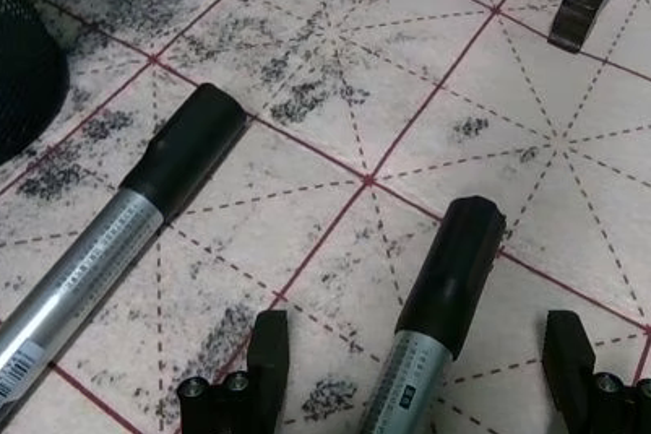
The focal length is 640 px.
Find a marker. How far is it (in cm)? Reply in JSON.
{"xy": [205, 127], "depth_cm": 21.0}
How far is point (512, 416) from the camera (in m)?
0.173
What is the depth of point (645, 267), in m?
0.201
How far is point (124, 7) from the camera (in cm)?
26.5
